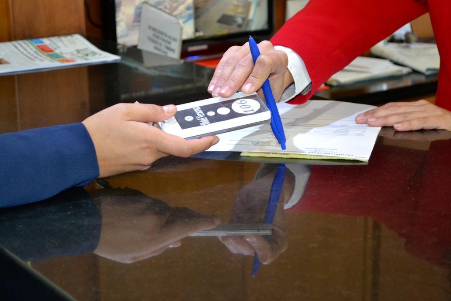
Query: How far into the scene is the white shirt cuff seen at (296, 74), counting from the camera (m)? Leave out the unit.
Result: 1.118
